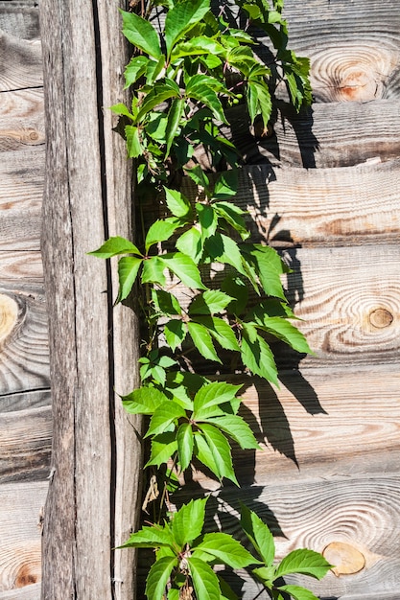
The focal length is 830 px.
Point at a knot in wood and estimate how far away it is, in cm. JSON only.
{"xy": [343, 558], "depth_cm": 111.8}
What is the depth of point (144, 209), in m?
1.09
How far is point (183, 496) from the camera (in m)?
1.10
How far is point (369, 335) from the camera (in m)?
1.13
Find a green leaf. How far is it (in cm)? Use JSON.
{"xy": [225, 550], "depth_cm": 98.0}
